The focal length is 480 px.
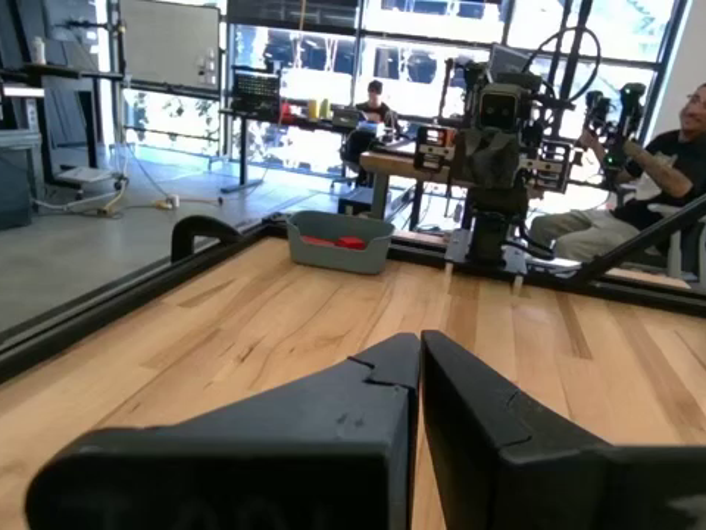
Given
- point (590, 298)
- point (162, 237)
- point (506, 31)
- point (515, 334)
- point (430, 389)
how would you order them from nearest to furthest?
point (430, 389)
point (515, 334)
point (590, 298)
point (162, 237)
point (506, 31)

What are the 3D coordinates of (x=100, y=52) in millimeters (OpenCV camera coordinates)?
(-2151, -1816, 4146)

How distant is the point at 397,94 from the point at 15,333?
3.355 m

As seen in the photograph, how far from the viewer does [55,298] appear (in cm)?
232.9

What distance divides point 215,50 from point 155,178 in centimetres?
131.3

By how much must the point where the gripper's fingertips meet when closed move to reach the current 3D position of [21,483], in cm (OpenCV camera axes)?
(-21.3, 11.1, 18.1)

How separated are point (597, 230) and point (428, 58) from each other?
257.1 cm

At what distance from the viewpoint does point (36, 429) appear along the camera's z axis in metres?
0.334

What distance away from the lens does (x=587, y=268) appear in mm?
702

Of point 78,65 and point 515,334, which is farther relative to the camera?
point 78,65

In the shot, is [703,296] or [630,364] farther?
[703,296]

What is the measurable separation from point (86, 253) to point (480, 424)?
3.255 metres

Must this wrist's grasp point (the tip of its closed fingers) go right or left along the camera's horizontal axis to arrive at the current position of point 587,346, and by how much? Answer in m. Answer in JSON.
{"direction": "right", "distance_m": 0.260}

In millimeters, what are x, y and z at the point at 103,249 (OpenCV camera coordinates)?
(-1524, -94, 2971)

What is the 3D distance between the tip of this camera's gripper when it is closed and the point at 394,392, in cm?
3.7

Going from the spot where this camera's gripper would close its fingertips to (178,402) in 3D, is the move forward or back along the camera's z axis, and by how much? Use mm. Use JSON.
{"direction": "forward", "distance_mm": 268}

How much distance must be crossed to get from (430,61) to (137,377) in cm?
421.8

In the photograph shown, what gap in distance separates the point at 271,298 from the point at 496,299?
12.03 inches

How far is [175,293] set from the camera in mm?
562

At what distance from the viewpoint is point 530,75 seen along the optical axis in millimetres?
601

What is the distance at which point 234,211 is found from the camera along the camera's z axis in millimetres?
3847

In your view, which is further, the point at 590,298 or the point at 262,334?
the point at 590,298

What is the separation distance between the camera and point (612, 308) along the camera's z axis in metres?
0.668

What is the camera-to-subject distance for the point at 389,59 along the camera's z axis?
4169 millimetres

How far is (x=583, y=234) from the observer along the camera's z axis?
7.143ft

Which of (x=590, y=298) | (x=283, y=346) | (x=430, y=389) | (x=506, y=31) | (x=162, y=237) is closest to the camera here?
(x=430, y=389)

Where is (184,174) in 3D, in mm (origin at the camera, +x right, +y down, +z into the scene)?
(-1652, -890, 4762)
